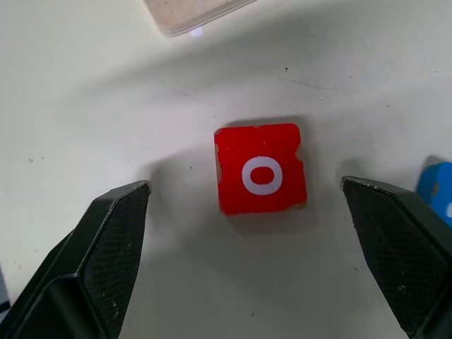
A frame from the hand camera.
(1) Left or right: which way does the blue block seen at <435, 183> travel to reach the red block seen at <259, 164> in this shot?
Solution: left
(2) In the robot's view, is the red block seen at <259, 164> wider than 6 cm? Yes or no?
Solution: No
